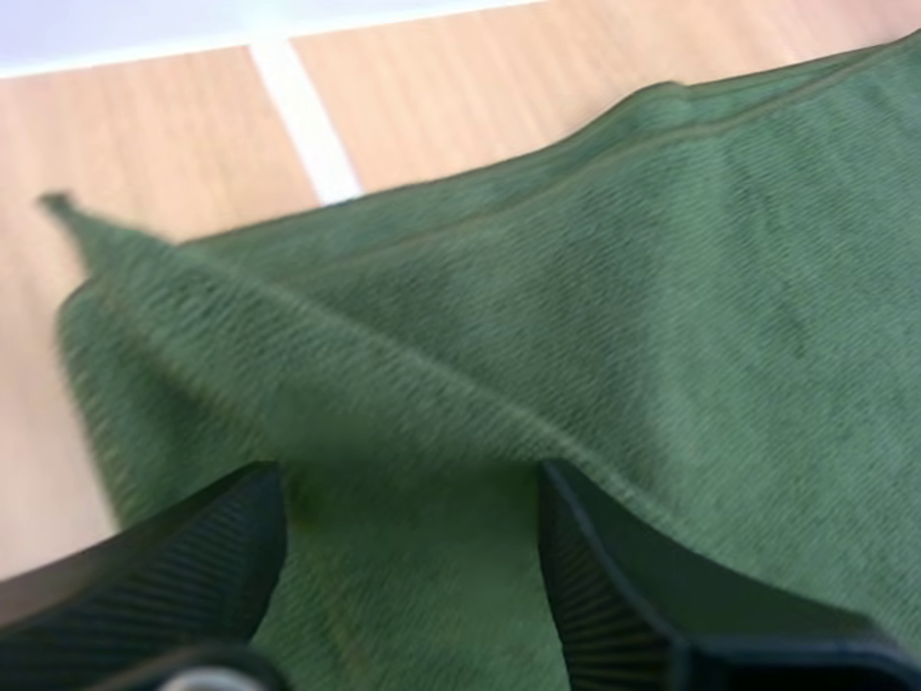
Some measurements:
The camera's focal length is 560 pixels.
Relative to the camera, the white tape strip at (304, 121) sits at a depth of 16 cm.
